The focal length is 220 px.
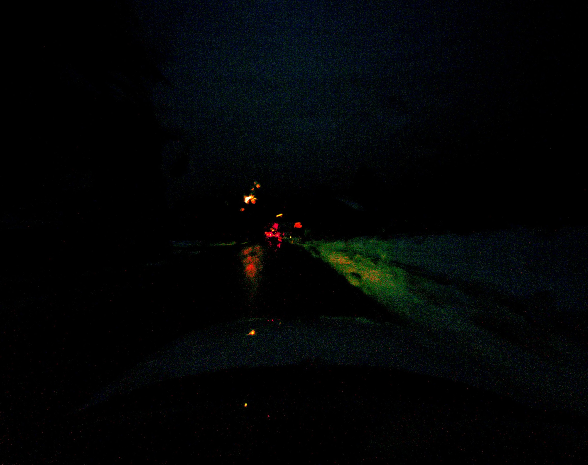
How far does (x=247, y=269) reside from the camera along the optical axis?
902 centimetres

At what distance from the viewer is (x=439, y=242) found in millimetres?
15274

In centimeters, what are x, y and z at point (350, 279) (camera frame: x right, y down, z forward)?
(163, 149, 688)

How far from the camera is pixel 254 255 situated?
13.9m

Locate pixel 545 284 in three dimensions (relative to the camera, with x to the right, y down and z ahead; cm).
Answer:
(525, 112, 468)

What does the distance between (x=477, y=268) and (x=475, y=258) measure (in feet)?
8.55

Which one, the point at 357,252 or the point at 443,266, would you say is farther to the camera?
the point at 357,252

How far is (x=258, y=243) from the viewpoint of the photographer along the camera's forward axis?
2796 centimetres

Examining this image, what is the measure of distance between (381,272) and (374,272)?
0.73ft

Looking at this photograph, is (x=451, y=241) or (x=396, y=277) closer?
(x=396, y=277)

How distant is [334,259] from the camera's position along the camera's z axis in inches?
435

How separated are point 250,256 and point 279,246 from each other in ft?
31.4

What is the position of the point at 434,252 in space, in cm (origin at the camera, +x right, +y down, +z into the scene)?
(680, 107, 1098)

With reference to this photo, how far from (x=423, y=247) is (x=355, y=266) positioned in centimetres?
795

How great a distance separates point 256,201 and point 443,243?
1723 inches

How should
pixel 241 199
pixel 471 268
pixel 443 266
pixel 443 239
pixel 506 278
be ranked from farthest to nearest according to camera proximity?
1. pixel 241 199
2. pixel 443 239
3. pixel 443 266
4. pixel 471 268
5. pixel 506 278

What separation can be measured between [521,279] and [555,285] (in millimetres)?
604

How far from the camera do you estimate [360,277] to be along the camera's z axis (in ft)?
22.4

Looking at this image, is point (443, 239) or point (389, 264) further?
point (443, 239)

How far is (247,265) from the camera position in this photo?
10.0 metres

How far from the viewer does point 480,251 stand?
10.8m

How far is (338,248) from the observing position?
17910 millimetres

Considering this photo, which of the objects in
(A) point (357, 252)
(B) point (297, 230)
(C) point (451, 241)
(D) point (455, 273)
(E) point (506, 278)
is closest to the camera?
(E) point (506, 278)
